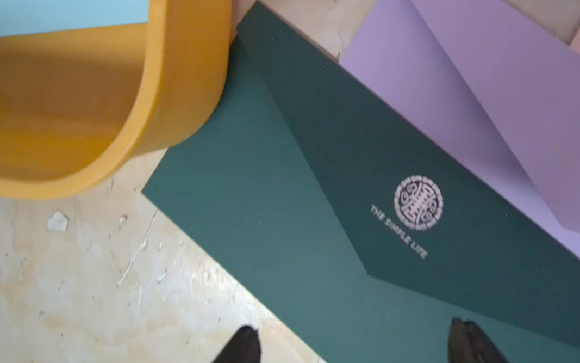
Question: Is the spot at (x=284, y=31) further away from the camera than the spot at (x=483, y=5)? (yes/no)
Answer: Yes.

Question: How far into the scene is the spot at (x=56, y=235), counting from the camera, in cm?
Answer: 23.2

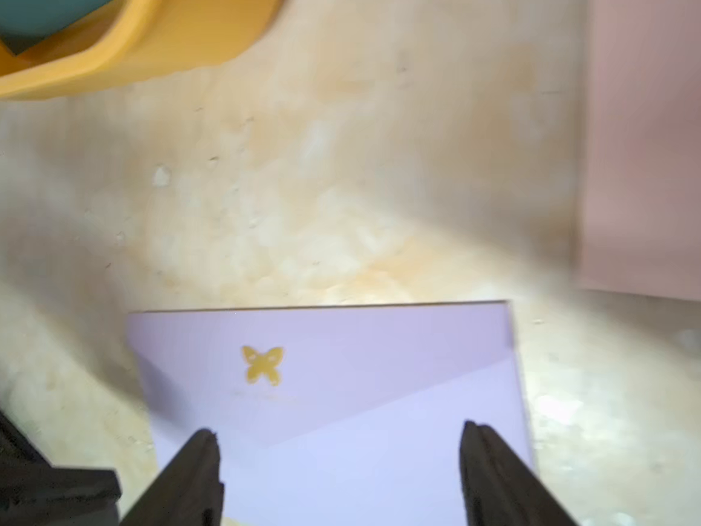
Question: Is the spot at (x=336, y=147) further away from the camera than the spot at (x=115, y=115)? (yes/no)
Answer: No.

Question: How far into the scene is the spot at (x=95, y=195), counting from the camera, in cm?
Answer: 24.6

